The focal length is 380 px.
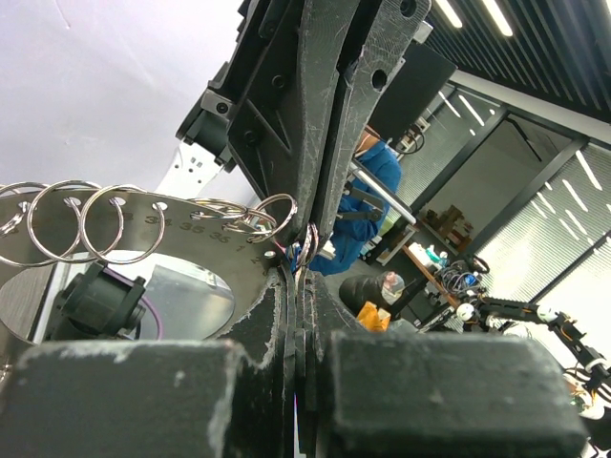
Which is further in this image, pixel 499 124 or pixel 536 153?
pixel 499 124

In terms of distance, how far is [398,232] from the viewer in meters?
5.005

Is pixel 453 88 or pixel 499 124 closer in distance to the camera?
pixel 499 124

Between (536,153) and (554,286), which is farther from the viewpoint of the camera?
(536,153)

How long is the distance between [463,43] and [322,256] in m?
3.994

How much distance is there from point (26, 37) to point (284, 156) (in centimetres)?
59.8

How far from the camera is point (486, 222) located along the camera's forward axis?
14.065ft

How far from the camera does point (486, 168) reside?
4482 millimetres

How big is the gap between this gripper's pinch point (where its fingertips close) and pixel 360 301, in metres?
3.363

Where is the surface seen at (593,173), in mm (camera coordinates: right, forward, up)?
(2872, 3709, 579)

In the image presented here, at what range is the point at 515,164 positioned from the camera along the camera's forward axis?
168.37 inches

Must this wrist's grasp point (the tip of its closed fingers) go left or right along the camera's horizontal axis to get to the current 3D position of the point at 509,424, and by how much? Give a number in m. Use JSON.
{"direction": "right", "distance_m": 0.020}

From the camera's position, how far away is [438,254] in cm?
307.5

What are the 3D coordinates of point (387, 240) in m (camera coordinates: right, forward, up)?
(1.098, 5.109, -0.135)

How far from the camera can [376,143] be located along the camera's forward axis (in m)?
1.634

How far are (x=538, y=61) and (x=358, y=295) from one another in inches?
113.28

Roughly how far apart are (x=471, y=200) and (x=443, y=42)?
2.011 m

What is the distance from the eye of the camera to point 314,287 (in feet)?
0.376

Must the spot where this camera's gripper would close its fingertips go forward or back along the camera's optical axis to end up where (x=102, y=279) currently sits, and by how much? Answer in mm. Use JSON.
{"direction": "forward", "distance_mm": 280}

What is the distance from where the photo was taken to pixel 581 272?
3491mm

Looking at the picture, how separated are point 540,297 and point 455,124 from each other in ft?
7.880

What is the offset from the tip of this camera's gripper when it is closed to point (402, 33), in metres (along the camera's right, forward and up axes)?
(0.045, 0.013, 0.104)

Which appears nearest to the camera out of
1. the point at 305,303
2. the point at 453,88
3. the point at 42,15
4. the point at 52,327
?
the point at 305,303

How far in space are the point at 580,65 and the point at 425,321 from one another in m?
2.698

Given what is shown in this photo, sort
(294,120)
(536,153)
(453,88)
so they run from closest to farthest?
(294,120), (536,153), (453,88)

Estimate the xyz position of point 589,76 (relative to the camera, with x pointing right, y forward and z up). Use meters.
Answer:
(2.512, 3.291, 1.369)

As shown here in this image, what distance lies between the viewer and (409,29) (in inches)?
6.41
